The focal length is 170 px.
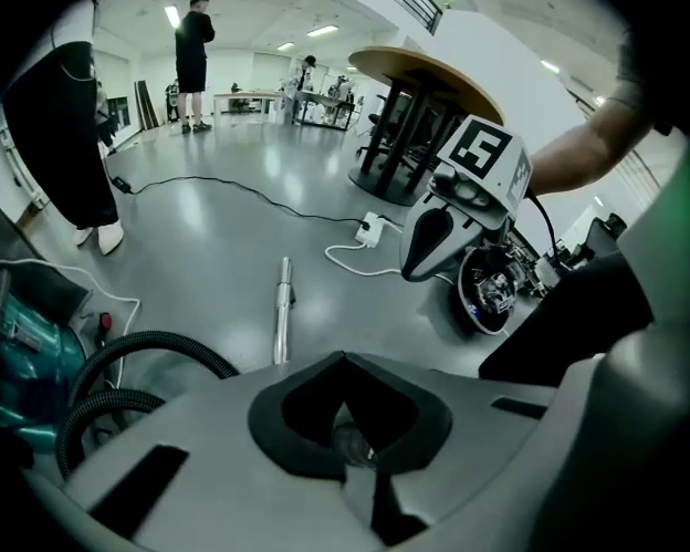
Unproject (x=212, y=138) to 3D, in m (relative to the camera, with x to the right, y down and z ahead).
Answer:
(-1.362, -1.409, 1.134)

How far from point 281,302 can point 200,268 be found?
297mm

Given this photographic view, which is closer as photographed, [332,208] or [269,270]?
[269,270]

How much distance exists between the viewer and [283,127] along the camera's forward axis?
185.0 centimetres

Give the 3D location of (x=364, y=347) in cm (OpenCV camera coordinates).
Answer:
(5.3, 19.6, 43.4)

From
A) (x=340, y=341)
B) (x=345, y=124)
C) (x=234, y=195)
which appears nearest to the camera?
(x=340, y=341)

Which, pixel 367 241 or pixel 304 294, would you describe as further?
pixel 367 241

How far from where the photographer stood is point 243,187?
0.71 m

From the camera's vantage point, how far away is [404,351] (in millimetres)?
458

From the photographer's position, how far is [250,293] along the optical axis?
1.417 ft

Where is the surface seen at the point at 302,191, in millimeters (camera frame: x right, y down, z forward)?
(-225, -446, 813)

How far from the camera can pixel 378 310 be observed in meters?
0.52

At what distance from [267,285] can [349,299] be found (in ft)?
0.83

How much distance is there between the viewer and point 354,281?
0.56 m

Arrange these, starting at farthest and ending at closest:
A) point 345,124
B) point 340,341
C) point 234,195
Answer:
point 345,124
point 234,195
point 340,341

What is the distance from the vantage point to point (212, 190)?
0.64 m

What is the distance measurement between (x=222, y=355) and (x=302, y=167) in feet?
3.84

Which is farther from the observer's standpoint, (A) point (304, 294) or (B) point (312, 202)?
(B) point (312, 202)

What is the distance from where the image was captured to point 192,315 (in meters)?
0.34

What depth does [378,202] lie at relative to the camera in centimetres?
97.3

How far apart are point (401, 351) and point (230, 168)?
1.29 meters

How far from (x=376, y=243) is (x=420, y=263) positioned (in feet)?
1.65

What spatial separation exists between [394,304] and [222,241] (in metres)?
0.63
